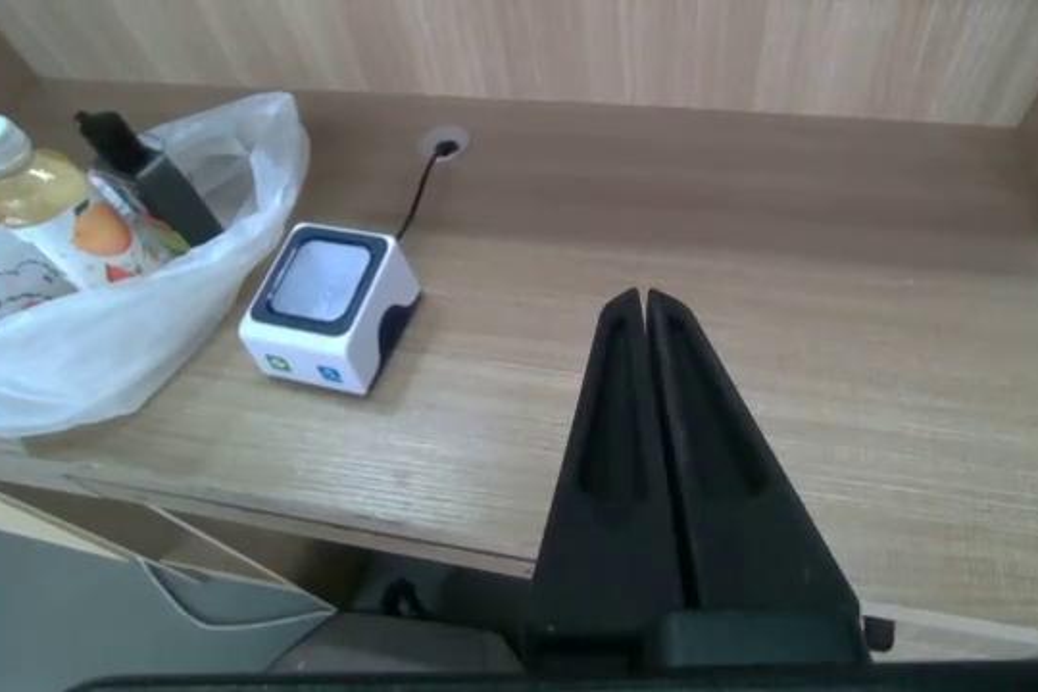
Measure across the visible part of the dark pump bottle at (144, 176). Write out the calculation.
Real size ≈ 4.8 cm
Opposite edges: (124, 197), (165, 156)
Apparent size = √((165 - 124)² + (197 - 156)²) = 58 px
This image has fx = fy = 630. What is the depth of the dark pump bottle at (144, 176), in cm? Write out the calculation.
Distance = focal length · real size / apparent size = 630 · 4.8 / 58 = 52.1 cm
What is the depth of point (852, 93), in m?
0.587
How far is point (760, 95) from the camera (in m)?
0.608
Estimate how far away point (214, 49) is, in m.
0.690
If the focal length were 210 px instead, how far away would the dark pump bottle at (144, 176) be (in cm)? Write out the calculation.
Distance = focal length · real size / apparent size = 210 · 4.8 / 58 = 17.4 cm
